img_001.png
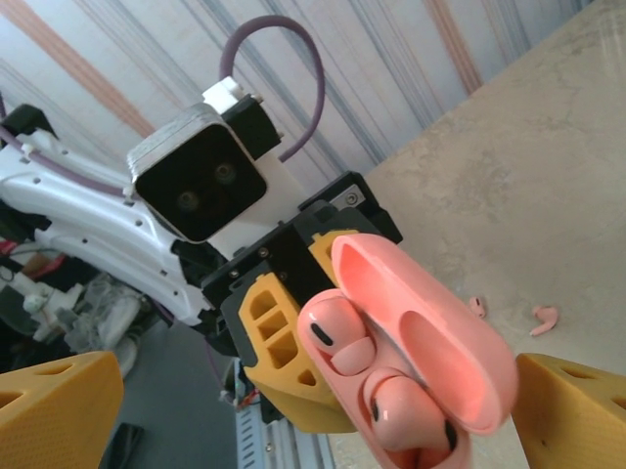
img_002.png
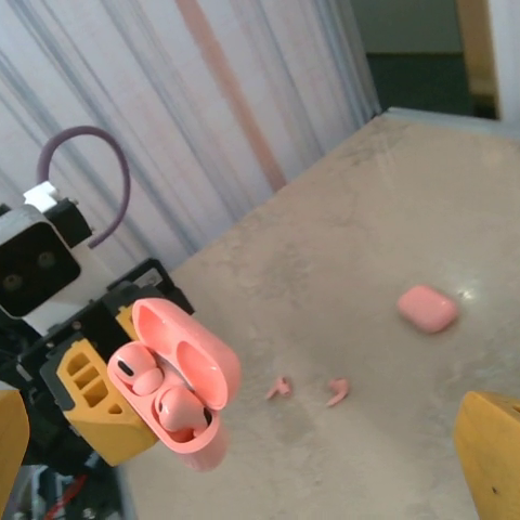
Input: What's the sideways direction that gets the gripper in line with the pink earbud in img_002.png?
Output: left
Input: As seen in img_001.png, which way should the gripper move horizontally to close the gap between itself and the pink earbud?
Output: right
